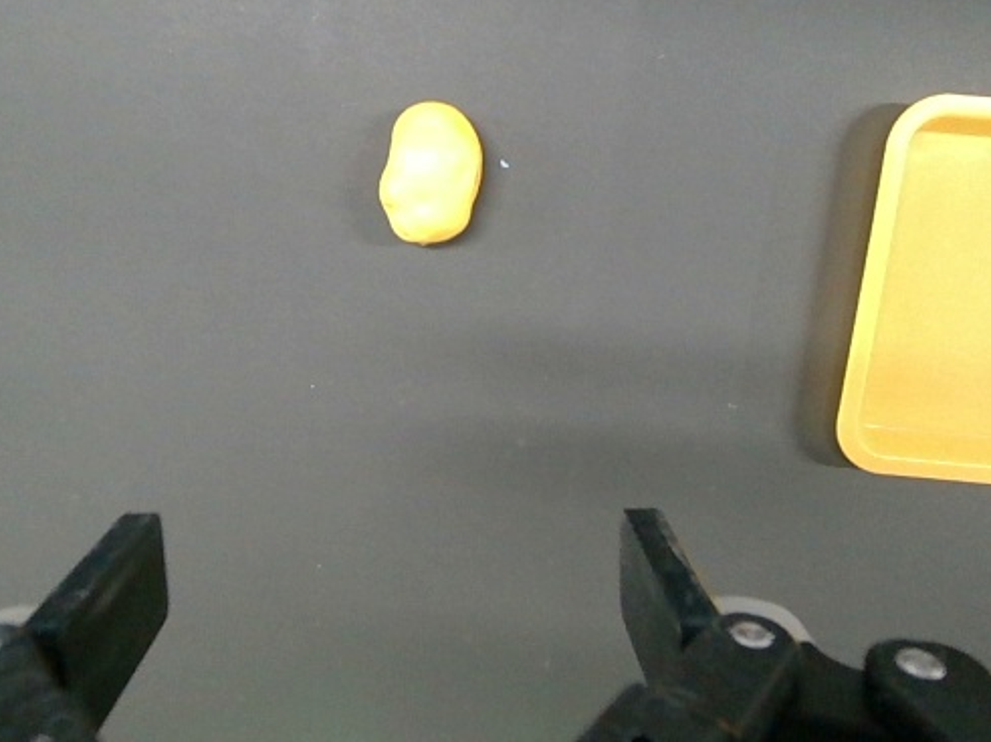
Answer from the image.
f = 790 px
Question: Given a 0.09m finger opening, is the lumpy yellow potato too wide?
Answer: no

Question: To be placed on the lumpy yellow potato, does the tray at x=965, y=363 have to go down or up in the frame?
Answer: up

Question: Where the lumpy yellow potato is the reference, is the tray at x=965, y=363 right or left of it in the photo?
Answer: right

